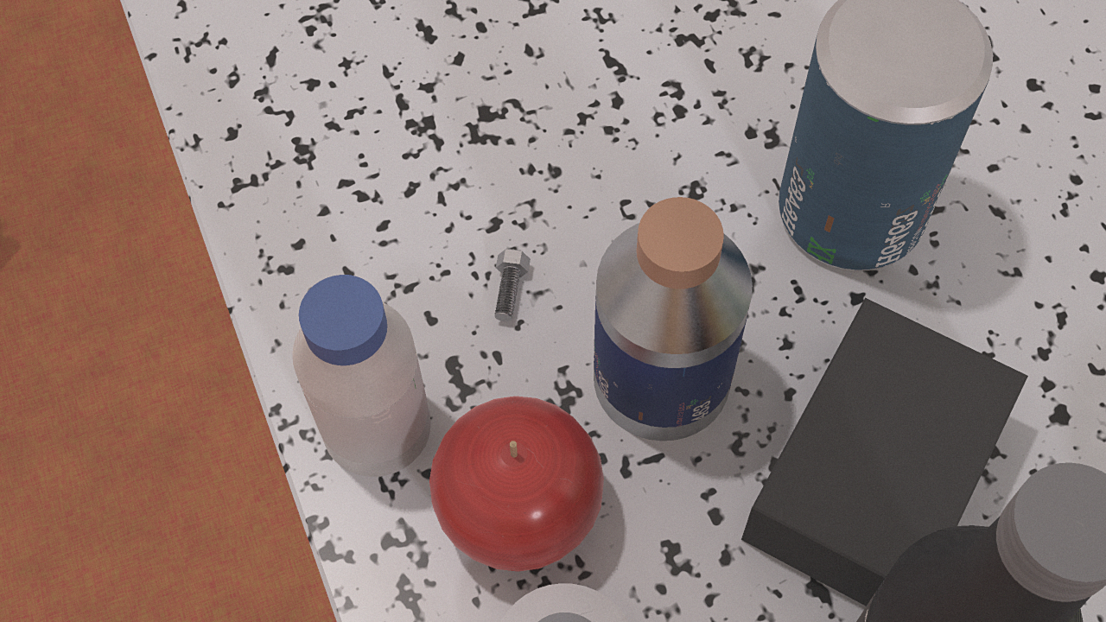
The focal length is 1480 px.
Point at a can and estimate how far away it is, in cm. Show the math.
Pixel: (880, 126)
Edge pixels: (798, 110), (959, 148)
Apparent span = √((959 - 798)² + (148 - 110)²) = 165 px
Physical span ≈ 6.3 cm
Distance from the camera = focal length × physical span / apparent span = 1480 × 6.3 / 165 = 56.5 cm
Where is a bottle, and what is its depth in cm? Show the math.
Pixel: (360, 377)
Edge pixels: (304, 393), (416, 356)
Apparent span = √((416 - 304)² + (393 - 356)²) = 118 px
Physical span ≈ 4.3 cm
Distance from the camera = focal length × physical span / apparent span = 1480 × 4.3 / 118 = 53.9 cm
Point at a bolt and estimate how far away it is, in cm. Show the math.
Pixel: (510, 281)
Edge pixels: (503, 321), (515, 250)
Apparent span = √((515 - 503)² + (321 - 250)²) = 72 px
Physical span ≈ 3.2 cm
Distance from the camera = focal length × physical span / apparent span = 1480 × 3.2 / 72 = 65.8 cm
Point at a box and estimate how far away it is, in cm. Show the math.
Pixel: (881, 452)
Edge pixels: (820, 580), (949, 338)
Apparent span = √((949 - 820)² + (580 - 338)²) = 274 px
Physical span ≈ 10.9 cm
Distance from the camera = focal length × physical span / apparent span = 1480 × 10.9 / 274 = 58.9 cm
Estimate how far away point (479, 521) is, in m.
0.544
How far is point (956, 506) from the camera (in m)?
0.556
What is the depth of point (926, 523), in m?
0.553
